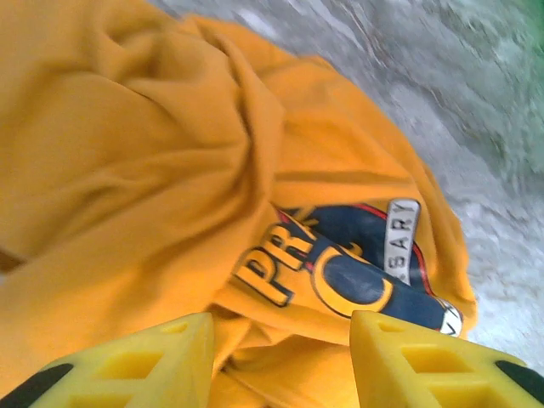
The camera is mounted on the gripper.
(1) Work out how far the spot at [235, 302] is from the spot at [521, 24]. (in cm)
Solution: 48.0
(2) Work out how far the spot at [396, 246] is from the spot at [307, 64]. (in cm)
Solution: 13.1
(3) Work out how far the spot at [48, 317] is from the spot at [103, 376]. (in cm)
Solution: 8.5
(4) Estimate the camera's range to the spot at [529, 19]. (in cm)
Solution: 41.0
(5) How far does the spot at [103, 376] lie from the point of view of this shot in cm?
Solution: 6.3
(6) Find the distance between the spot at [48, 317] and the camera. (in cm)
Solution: 12.7
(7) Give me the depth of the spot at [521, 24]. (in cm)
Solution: 40.3
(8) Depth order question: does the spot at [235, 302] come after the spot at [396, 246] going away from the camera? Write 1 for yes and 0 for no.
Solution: 0
